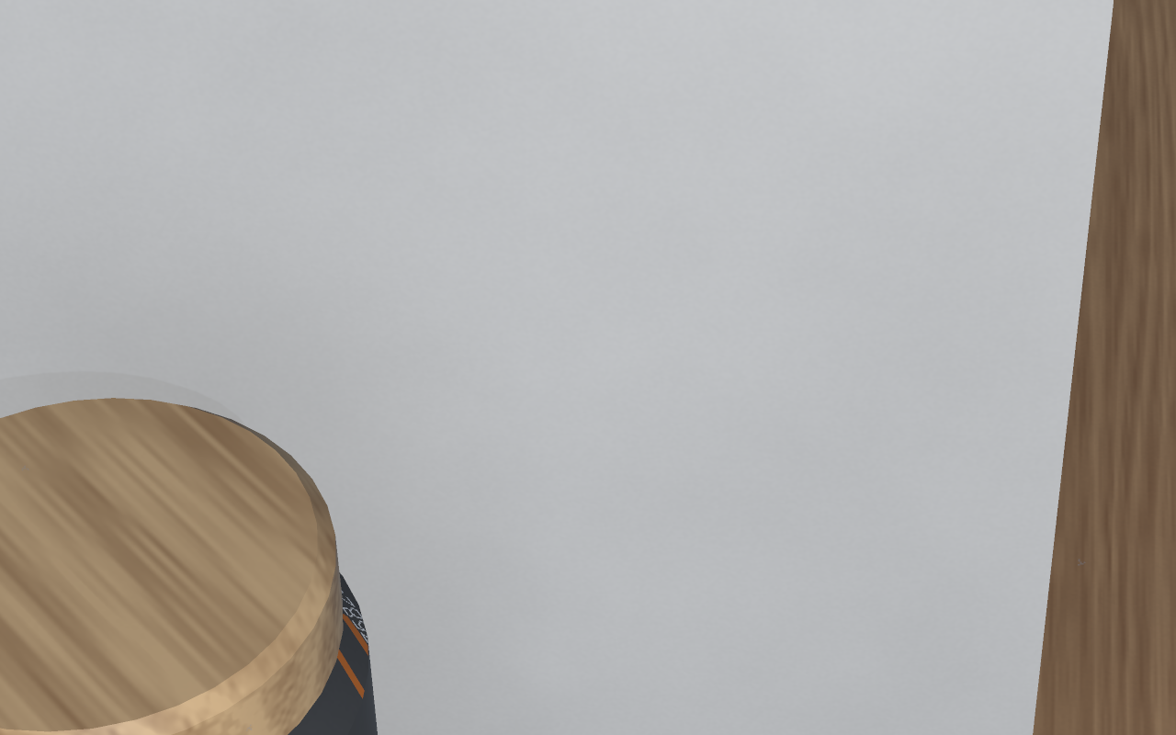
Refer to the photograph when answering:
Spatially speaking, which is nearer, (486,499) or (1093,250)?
(486,499)

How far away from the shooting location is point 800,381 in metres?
0.397

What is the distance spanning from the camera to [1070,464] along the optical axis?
54.6 centimetres

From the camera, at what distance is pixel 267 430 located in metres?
0.412

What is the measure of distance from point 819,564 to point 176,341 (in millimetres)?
94

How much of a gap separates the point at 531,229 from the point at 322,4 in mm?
41

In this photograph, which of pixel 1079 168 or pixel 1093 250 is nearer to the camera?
pixel 1079 168

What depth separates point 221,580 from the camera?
0.351 m

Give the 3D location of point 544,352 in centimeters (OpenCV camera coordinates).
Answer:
(-0.6, -0.2, 39.8)

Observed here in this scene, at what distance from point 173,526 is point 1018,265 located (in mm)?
111

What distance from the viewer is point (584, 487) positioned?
41.3 centimetres

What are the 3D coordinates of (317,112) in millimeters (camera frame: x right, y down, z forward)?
(-34, -32, 375)

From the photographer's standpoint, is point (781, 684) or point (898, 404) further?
point (781, 684)

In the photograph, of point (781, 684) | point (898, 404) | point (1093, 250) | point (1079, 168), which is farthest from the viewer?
point (1093, 250)

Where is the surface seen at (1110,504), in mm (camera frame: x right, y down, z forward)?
(93, 24, 538)

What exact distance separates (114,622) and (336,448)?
0.072m

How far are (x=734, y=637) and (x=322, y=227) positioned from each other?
9.0 centimetres

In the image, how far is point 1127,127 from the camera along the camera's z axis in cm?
62.1

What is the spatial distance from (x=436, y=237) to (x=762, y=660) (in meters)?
0.087

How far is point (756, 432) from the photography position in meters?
0.404

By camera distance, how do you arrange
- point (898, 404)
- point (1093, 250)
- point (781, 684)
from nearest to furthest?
point (898, 404)
point (781, 684)
point (1093, 250)

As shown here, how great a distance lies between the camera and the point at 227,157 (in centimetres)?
38.1

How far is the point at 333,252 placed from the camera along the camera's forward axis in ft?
1.278
